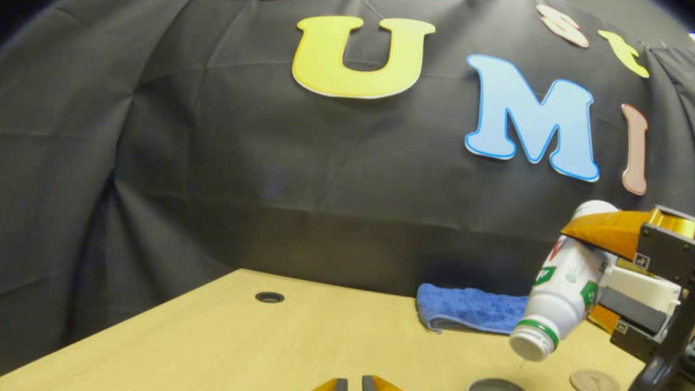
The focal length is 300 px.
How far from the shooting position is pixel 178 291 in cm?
69.0

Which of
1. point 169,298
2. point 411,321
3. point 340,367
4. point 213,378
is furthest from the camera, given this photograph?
point 169,298

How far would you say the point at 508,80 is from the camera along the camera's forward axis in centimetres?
62.9

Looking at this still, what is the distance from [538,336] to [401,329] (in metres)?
0.332

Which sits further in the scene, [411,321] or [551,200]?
[551,200]

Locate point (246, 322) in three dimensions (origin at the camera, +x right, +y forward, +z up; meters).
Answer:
(-0.161, 0.390, -0.219)

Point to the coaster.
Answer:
[594, 384]

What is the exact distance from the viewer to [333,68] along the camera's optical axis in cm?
68.3

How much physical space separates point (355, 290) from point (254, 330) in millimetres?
341

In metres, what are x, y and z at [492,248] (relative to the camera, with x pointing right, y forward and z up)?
(0.341, 0.608, -0.128)

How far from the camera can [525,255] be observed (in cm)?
59.2

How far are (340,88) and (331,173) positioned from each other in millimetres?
245

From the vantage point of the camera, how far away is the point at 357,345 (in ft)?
1.190

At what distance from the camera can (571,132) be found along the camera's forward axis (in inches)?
22.88

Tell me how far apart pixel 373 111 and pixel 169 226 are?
0.637 meters

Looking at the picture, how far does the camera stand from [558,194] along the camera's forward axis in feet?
1.910

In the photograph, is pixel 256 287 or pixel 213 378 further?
pixel 256 287

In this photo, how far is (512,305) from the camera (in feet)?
1.723
